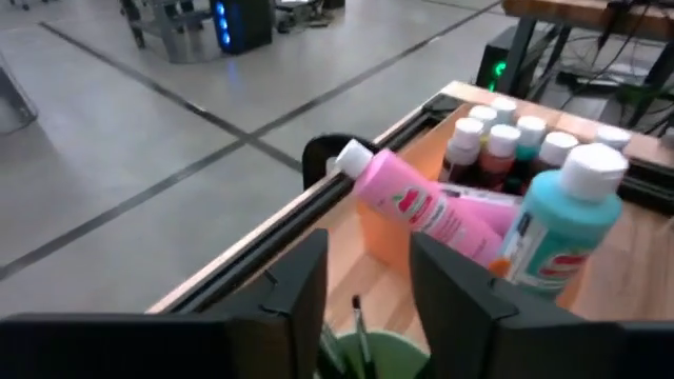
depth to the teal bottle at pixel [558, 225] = 7.9 inches
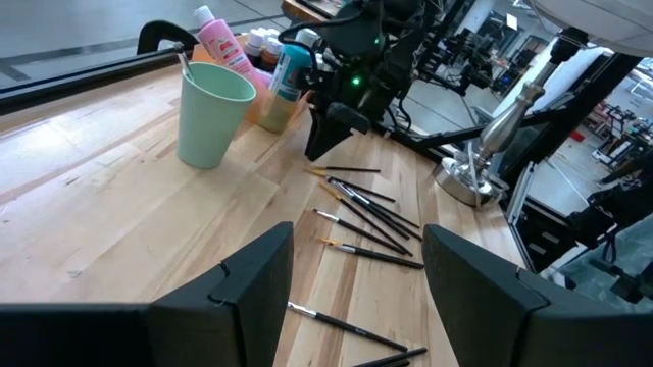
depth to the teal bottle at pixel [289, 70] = 19.5 inches
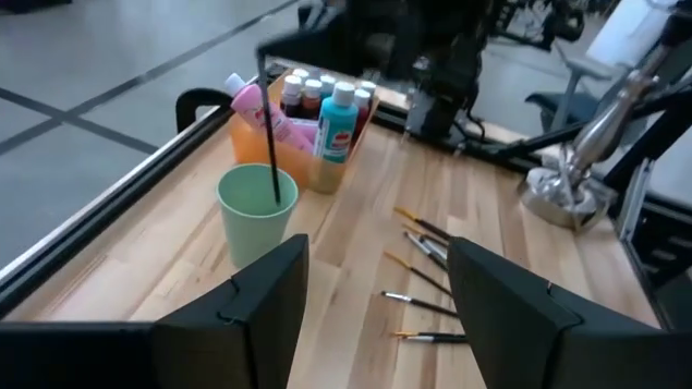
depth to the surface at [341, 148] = 19.3 inches
